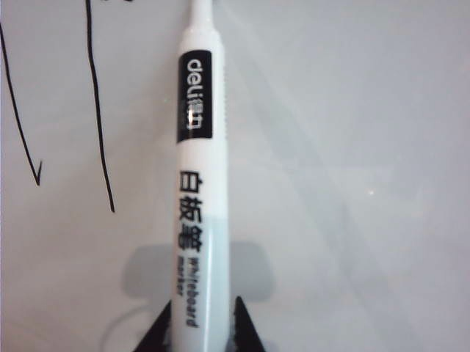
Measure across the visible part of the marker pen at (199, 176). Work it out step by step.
True size ≈ 1.4 cm
Opposite edges: (178, 176), (228, 176)
Apparent size = 228 - 178 = 50 px
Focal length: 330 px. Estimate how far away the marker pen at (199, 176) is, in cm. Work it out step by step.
Distance from the camera = focal length × true size / apparent size = 330 × 1.4 / 50 = 9.2 cm
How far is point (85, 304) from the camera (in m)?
0.24
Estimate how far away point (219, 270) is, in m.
0.08
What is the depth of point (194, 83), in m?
0.09
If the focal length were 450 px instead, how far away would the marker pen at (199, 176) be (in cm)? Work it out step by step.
Distance from the camera = focal length × true size / apparent size = 450 × 1.4 / 50 = 12.6 cm
